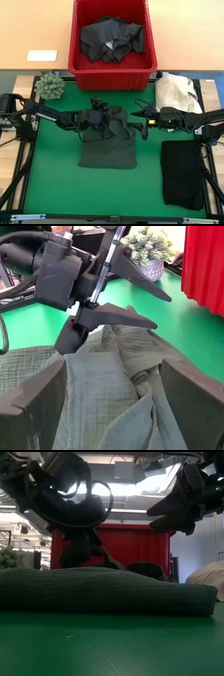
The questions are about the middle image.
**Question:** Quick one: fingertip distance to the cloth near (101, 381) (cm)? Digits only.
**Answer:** 14.7

